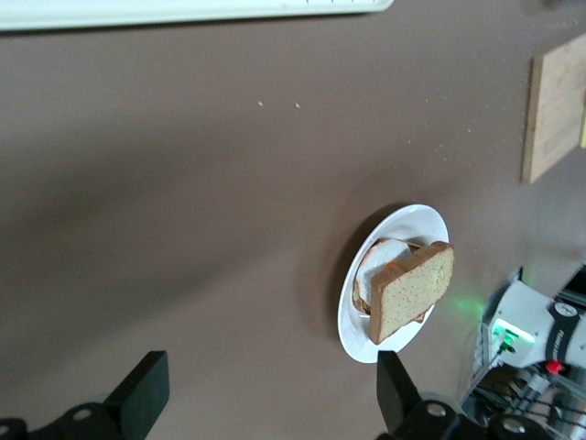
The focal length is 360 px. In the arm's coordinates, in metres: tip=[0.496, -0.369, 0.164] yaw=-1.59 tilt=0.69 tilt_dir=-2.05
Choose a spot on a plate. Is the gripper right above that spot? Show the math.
Plate: pixel (417, 224)
Where the gripper would land: (159, 242)
Gap right in the picture ≈ 0.325 m
Gap up in the picture ≈ -0.060 m (as if seen from straight overhead; perspective puts the point's pixel above the landing spot)
Picture right, in the arm's axes = (cos(yaw), sin(yaw)) = (cos(-1.59), sin(-1.59)) = (-0.019, -1.000)
Picture up, in the arm's axes = (-sin(yaw), cos(yaw)) = (1.000, -0.019)
Move = gap right × picture right + gap up × picture up = 0.325 × (-0.019, -1.000) + (-0.060) × (1.000, -0.019) = (-0.066, -0.324) m
New position = tip + move = (0.496, -0.369) + (-0.066, -0.324) = (0.430, -0.693) m
Length of the move = √((-0.066)² + (-0.324)²) = 0.331 m
Lined up (within 0.02 m)? 0.331 ≥ 0.02, so no
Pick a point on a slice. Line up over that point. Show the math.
Slice: pixel (407, 288)
Where the gripper would land: (159, 242)
Gap right in the picture ≈ 0.260 m
Gap up in the picture ≈ -0.115 m
Picture right, in the arm's axes = (cos(yaw), sin(yaw)) = (cos(-1.59), sin(-1.59)) = (-0.019, -1.000)
Picture up, in the arm's axes = (-sin(yaw), cos(yaw)) = (1.000, -0.019)
Move = gap right × picture right + gap up × picture up = 0.260 × (-0.019, -1.000) + (-0.115) × (1.000, -0.019) = (-0.120, -0.258) m
New position = tip + move = (0.496, -0.369) + (-0.120, -0.258) = (0.376, -0.627) m
Length of the move = √((-0.120)² + (-0.258)²) = 0.285 m
Lined up to begin with (within 0.02 m)? 0.285 ≥ 0.02, so no
